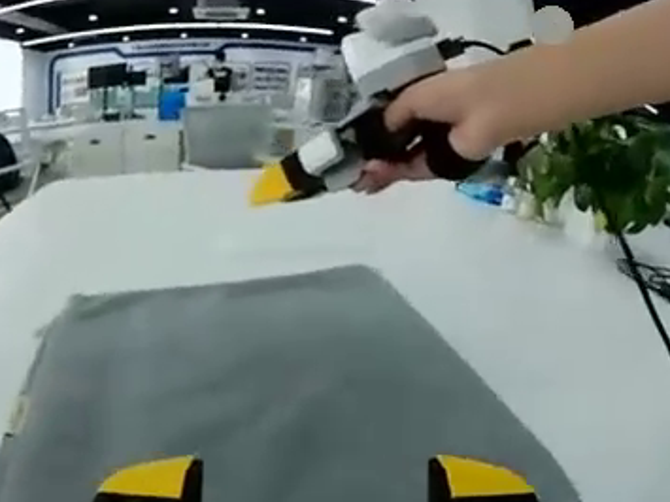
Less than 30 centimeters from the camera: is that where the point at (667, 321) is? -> no
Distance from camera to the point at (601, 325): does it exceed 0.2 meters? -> yes
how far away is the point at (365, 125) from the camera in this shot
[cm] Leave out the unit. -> 28.2
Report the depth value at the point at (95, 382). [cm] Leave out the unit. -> 25.9
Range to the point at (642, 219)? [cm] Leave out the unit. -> 63.4
